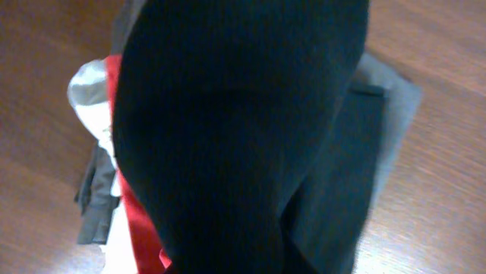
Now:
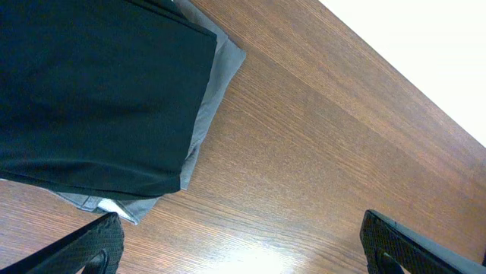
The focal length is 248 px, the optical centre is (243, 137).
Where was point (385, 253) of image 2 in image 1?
on the gripper
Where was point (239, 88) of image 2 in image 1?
[410, 136]
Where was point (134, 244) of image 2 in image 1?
out of view
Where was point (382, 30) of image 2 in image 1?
out of view
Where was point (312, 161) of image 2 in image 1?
out of view
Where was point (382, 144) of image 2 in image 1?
out of view
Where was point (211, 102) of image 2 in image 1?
[381, 172]
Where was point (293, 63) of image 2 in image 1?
out of view
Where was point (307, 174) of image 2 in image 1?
out of view
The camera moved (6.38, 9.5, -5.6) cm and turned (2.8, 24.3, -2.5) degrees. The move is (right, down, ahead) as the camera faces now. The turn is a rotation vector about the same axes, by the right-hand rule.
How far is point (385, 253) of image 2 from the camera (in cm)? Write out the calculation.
Same point in image 1: it moves with the camera, so can't triangulate
Depth by eye ≈ 8.1 cm
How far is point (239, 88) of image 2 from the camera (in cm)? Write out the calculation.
Same point in image 1: (410, 136)
Lens distortion: small
With the camera's turn undone = (410, 136) rotated by (-2.8, -24.3, 2.5) degrees = (285, 152)
Parallax in y = 152 - 88 = 64 px
Pixels from centre = 152 - 137 = 15 px
Depth = (focal length × move down - pixels from centre × move ahead) / parallax = (248 × 9.5 - 15 × (-5.6)) / 64 = (2356 - (-84)) / 64 = 2440 / 64 = 38.1 cm
